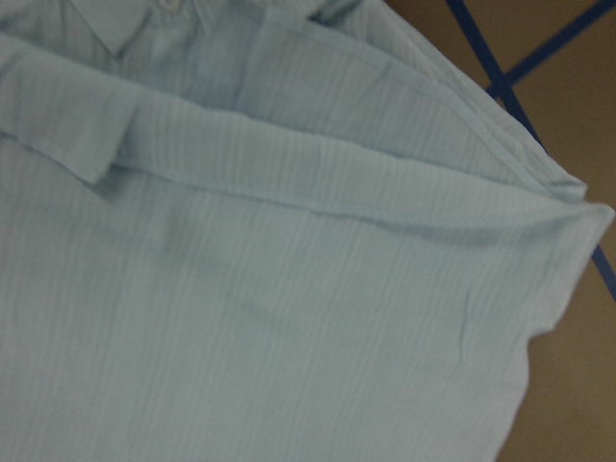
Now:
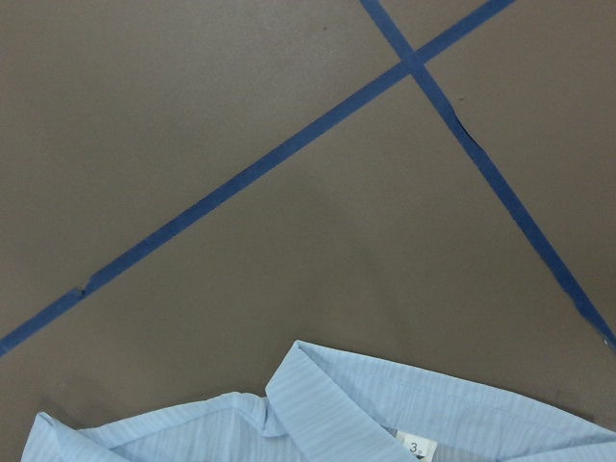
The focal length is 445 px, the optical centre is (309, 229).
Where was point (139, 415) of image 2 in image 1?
out of view
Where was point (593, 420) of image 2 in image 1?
out of view
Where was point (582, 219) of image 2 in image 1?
out of view
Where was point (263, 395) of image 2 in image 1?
out of view
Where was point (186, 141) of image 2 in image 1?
out of view
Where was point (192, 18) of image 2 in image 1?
out of view
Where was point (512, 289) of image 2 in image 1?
out of view
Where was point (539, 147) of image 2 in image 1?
out of view
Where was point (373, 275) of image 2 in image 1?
out of view
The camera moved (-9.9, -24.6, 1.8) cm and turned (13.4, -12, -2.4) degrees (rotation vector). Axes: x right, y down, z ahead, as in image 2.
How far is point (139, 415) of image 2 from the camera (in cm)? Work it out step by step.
Same point in image 1: out of view, so can't triangulate
Depth by eye ≈ 28.7 cm
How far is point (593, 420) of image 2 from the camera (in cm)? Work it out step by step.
Same point in image 1: out of view, so can't triangulate
Depth by eye ≈ 27.3 cm
